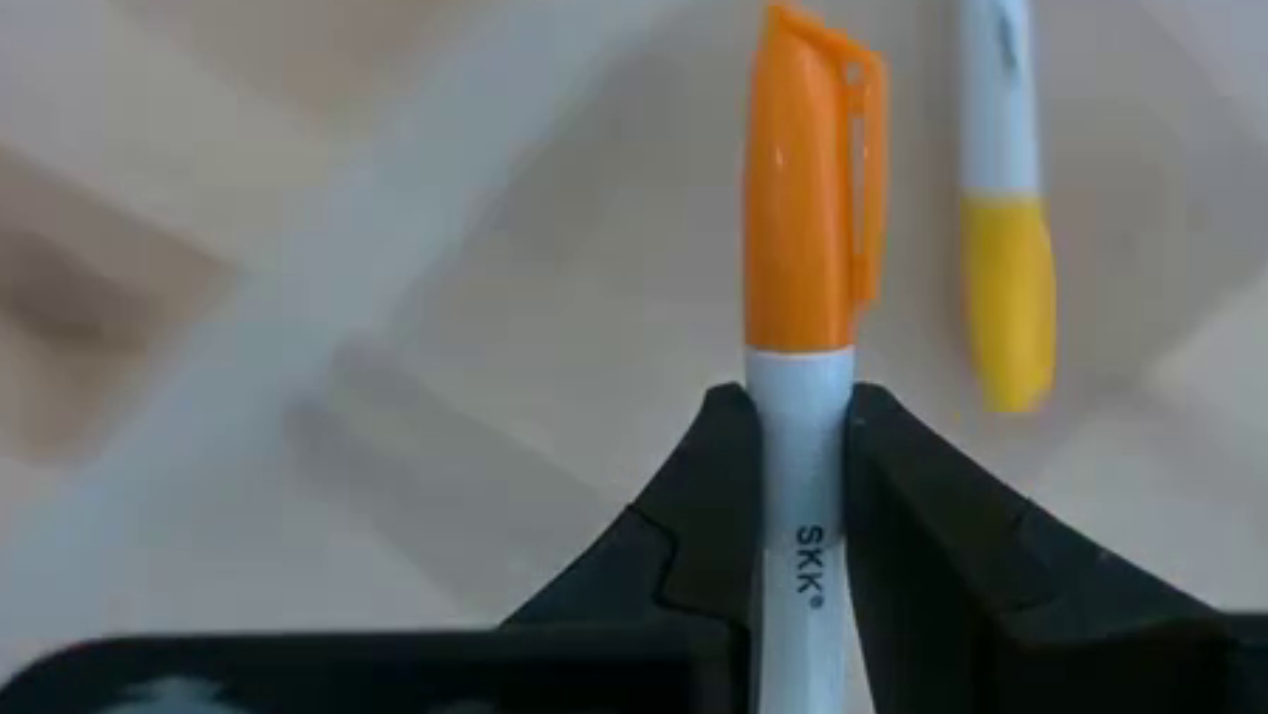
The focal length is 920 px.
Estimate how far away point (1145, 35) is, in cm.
15.3
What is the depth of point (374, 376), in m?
0.17
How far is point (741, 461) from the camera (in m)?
0.09
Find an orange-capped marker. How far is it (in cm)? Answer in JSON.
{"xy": [803, 317], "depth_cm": 9.3}
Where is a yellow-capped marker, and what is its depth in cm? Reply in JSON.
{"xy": [1003, 148], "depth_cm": 15.0}
